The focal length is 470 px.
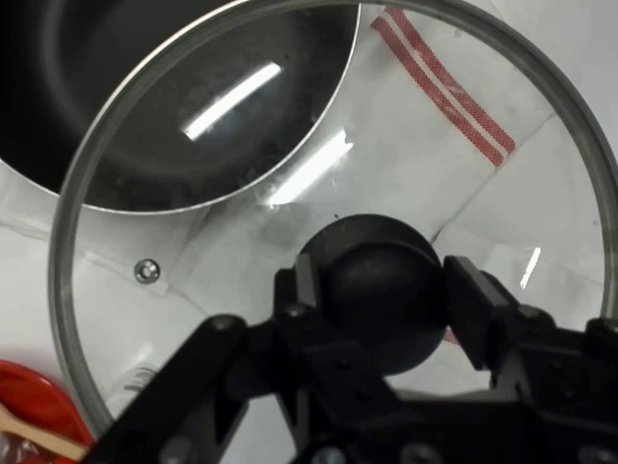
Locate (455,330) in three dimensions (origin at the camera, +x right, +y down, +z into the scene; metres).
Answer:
(0.050, 0.034, 0.163)

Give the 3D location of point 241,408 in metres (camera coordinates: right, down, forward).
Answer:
(-0.017, 0.044, 0.118)

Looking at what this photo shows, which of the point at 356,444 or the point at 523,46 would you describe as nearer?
the point at 356,444

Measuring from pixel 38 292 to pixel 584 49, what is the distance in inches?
19.30

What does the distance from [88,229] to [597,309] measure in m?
0.433

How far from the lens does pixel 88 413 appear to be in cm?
20.3

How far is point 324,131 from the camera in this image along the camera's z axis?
38.3 centimetres

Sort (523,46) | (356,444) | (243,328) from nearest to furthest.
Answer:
(356,444) → (243,328) → (523,46)

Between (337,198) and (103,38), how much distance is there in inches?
8.68

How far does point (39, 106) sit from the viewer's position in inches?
13.57

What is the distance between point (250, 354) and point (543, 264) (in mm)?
359

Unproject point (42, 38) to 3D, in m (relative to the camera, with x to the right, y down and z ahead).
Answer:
(-0.199, -0.145, 0.348)

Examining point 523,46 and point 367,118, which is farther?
point 367,118

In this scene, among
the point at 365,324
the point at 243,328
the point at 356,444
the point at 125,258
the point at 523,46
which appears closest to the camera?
the point at 356,444

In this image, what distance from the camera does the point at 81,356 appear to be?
0.674ft

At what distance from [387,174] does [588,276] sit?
0.194m

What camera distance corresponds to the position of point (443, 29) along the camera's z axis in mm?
384

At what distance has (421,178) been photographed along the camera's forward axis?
1.284 ft

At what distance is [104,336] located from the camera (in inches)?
15.24

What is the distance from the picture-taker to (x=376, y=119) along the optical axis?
1.266ft

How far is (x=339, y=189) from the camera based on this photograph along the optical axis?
1.271 feet

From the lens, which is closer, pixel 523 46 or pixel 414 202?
pixel 523 46

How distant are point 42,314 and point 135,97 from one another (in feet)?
0.871
